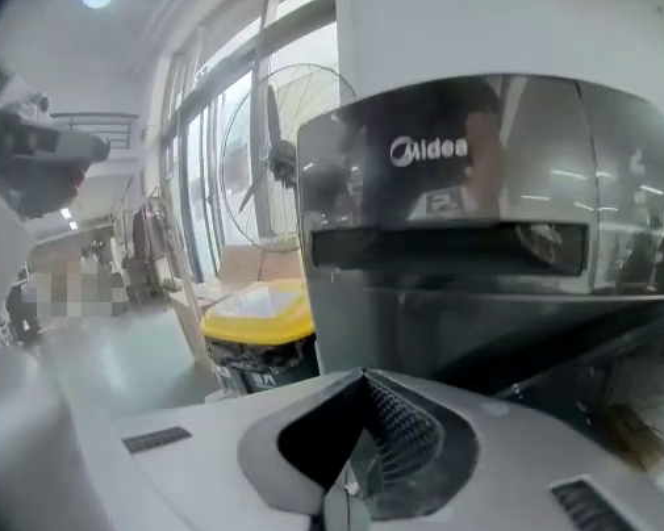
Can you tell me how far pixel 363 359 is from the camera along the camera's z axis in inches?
6.51

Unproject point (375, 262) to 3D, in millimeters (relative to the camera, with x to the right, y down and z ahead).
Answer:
(31, -3, 139)

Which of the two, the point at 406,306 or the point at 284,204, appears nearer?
the point at 406,306

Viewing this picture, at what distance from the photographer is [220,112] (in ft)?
6.276

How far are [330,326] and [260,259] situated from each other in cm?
107.9

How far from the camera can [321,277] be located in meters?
0.175

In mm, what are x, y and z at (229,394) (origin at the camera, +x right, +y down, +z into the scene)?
(-527, 622, 844)

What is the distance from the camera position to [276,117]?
2.558 feet

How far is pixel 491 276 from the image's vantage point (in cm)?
9.5

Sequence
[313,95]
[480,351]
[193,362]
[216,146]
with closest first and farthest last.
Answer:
[480,351] < [313,95] < [193,362] < [216,146]

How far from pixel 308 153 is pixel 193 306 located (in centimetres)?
88.4

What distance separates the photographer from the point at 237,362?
50.9 cm

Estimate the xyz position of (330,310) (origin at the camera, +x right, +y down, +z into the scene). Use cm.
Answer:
(-0.2, 4.1, 17.7)

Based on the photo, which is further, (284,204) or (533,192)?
(284,204)

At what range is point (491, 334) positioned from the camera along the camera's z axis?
0.321 ft

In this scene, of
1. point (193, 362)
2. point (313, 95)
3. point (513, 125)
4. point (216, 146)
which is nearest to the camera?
point (513, 125)

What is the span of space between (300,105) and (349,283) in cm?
91.0

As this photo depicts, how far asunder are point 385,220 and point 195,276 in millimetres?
2810

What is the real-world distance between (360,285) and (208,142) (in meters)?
2.829

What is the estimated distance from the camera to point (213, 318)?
0.557 m

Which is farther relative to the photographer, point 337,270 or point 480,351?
point 337,270

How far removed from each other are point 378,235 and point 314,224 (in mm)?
56

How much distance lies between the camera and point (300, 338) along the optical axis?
1.577 feet
